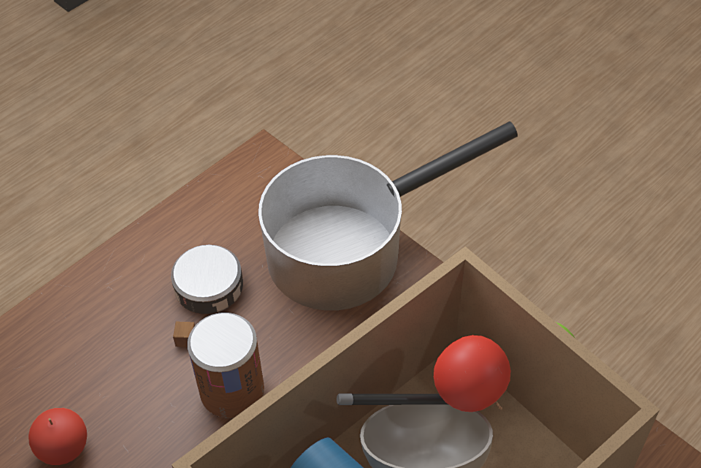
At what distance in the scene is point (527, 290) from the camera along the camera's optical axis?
205.7 centimetres

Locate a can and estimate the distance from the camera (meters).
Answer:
[207,279], 1.257 meters

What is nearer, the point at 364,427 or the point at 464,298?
the point at 364,427

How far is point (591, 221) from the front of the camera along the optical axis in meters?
2.162

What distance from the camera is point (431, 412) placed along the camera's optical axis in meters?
1.088

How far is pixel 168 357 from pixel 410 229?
0.997m

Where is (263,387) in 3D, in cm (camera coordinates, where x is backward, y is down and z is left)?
(-119.6, 17.5, 9.9)

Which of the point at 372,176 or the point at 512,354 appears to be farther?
the point at 372,176

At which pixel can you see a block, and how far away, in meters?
(182, 333), 1.226 meters

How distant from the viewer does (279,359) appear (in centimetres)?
122.8

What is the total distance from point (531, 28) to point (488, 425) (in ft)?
5.494

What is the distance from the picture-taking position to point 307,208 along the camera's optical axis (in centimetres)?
136.0

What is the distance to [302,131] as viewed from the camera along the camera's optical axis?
2.333m

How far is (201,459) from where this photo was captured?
3.180ft

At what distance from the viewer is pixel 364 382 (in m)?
1.118

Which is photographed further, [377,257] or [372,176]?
[372,176]

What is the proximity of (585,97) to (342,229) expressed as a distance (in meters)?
1.216

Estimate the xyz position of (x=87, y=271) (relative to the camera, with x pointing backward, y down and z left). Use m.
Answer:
(-1.311, 0.047, 0.329)

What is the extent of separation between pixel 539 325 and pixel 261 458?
31.2 cm
